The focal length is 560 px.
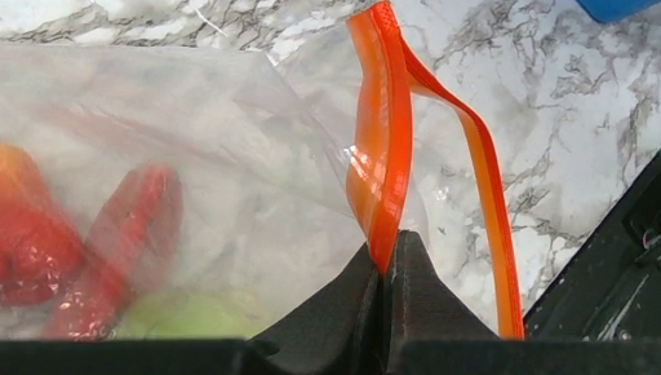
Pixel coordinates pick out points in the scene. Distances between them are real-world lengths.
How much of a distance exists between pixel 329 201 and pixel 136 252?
0.118 meters

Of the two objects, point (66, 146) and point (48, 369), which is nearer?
point (48, 369)

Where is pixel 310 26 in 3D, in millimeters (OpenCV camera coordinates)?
(-13, -117, 411)

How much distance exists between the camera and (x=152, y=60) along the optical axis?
36.1 centimetres

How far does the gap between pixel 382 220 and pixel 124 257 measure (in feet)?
0.767

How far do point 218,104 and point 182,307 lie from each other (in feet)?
0.412

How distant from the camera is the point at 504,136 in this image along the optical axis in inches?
17.79

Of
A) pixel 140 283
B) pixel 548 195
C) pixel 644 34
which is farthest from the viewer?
pixel 644 34

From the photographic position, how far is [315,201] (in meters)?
0.370

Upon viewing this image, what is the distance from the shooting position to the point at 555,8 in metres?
0.522

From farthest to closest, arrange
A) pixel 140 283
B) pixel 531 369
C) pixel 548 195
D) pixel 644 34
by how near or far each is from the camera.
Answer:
pixel 644 34 → pixel 548 195 → pixel 140 283 → pixel 531 369

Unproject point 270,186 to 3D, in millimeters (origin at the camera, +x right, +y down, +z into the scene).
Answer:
(-36, -1, 363)

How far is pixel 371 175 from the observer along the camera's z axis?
0.122 m

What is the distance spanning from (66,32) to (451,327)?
33.4 centimetres

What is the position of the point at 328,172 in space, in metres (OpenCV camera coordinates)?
(0.000, -0.010, 0.378)

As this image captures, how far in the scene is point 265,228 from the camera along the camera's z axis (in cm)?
35.7

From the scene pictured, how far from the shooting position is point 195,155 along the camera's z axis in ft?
1.158

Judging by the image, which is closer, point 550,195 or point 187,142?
point 187,142

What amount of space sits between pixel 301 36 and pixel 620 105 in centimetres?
33.0

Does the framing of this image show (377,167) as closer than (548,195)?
Yes

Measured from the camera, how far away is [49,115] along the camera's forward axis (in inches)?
13.05

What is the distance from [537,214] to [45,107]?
349 mm

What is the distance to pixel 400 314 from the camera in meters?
0.089
